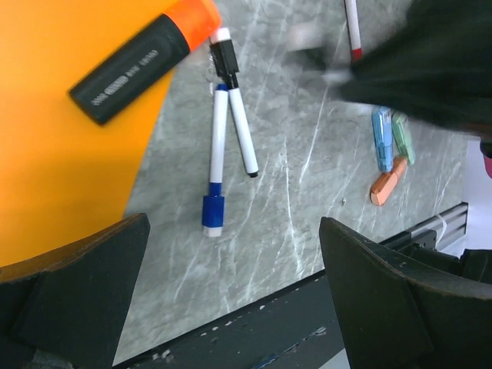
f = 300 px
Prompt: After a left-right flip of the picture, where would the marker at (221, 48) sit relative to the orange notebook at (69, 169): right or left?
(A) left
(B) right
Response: (A) left

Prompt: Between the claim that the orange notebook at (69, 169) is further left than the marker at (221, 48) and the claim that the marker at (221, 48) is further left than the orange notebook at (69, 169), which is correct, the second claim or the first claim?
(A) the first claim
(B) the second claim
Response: (A) the first claim

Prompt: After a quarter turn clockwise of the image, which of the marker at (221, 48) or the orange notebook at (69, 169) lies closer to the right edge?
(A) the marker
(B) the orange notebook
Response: (A) the marker

